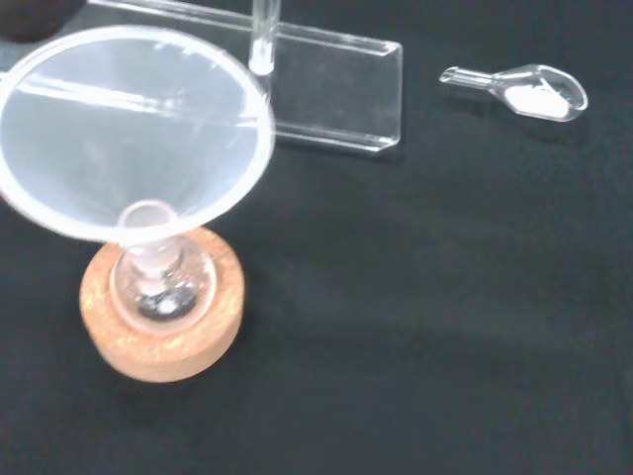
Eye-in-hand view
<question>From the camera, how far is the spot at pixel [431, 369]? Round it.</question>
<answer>34 cm</answer>
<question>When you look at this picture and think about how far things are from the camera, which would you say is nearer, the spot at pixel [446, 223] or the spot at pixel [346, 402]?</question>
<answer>the spot at pixel [346, 402]</answer>
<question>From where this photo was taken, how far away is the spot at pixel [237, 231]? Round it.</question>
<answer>36 cm</answer>
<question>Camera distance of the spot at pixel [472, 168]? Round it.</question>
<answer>41 cm</answer>
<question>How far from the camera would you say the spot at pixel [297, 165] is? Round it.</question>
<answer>39 cm</answer>
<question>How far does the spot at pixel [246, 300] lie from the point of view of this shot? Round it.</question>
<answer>34 cm</answer>
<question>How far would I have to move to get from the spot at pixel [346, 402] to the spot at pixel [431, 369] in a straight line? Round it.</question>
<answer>5 cm</answer>
